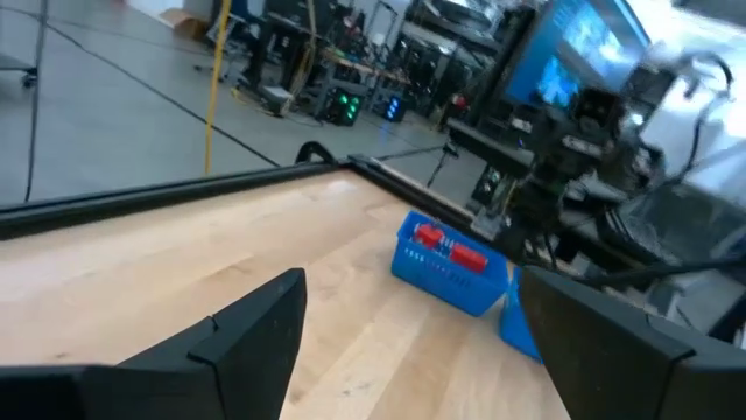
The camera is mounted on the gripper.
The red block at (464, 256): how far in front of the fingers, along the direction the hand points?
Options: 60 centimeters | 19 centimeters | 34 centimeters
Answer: 34 centimeters
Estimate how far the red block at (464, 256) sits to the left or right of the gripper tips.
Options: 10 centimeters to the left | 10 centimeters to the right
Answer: 10 centimeters to the right
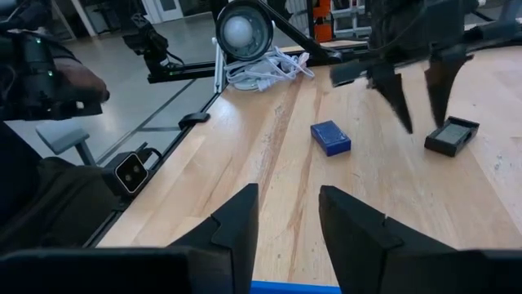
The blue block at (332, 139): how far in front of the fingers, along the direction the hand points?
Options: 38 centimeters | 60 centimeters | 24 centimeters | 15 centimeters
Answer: 24 centimeters
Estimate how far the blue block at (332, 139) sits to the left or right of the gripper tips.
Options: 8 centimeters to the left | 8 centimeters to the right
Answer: 8 centimeters to the right
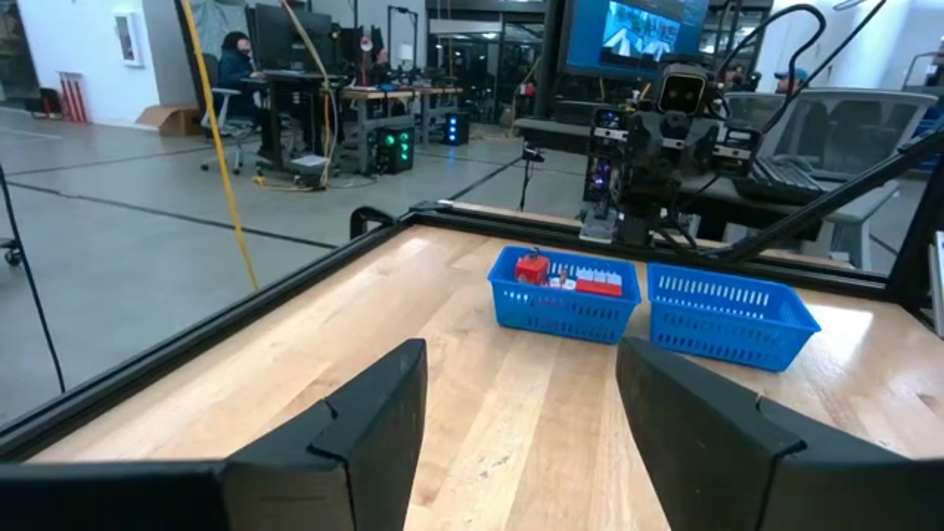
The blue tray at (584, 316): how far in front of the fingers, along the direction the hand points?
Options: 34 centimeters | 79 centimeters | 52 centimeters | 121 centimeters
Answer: 34 centimeters
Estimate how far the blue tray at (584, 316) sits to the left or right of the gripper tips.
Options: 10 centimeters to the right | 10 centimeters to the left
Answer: 10 centimeters to the right
